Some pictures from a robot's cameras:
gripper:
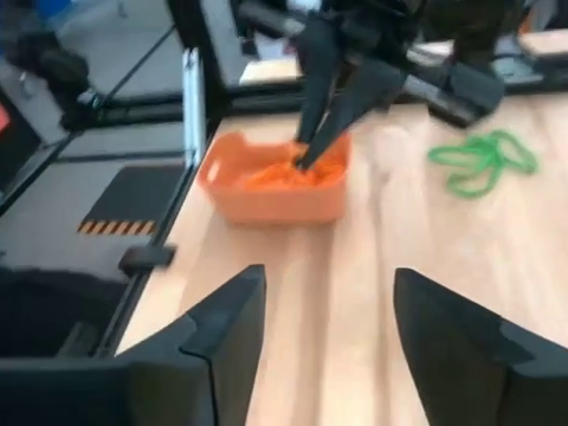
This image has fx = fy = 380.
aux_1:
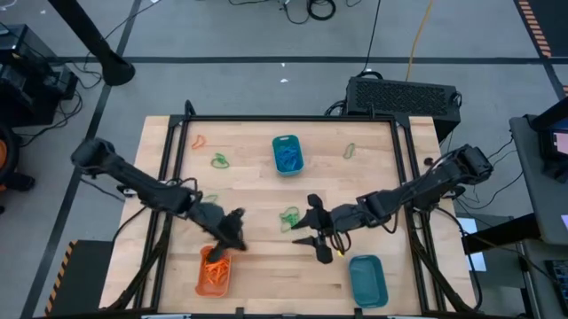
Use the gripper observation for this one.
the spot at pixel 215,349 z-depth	61 millimeters
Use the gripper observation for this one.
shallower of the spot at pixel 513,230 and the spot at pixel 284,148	the spot at pixel 513,230
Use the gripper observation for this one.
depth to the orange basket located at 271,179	423 millimeters
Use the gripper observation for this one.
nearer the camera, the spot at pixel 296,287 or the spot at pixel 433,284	the spot at pixel 433,284
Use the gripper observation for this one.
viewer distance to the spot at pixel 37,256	1638 millimeters
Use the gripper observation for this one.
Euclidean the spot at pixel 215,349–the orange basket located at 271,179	366 millimeters
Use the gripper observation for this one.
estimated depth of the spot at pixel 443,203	386 millimeters
